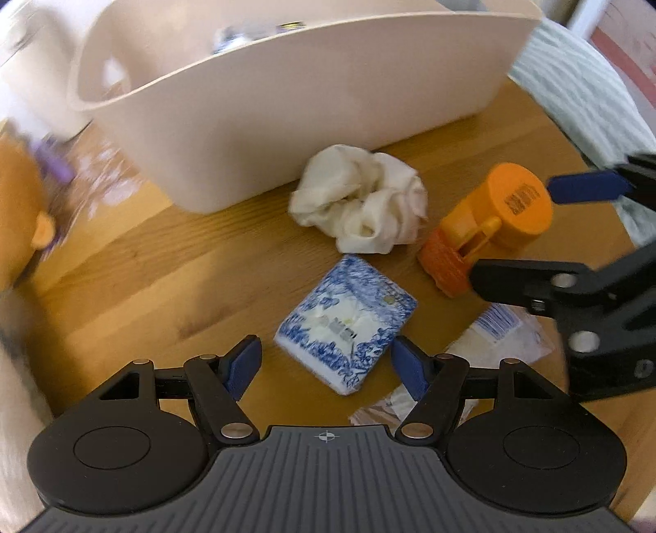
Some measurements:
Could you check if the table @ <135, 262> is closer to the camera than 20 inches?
Yes.
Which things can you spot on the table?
There is a beige bin, a crumpled cream cloth, a blue and white packet, an orange item and a clear plastic packet with a label.
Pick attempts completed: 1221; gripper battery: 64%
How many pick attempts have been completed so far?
So far, 1221 pick attempts have been completed.
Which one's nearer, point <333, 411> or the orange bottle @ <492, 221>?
The orange bottle @ <492, 221>.
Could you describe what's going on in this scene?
A black gripper with blue-tipped fingers is poised over a wooden table, close to a small blue and white patterned packet. A crumpled cream cloth, an orange item and a clear plastic packet lie nearby, with a large open beige bin behind them. Part of another black gripper or arm reaches in from the right.
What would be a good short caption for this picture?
Gripper reaching for a patterned packet
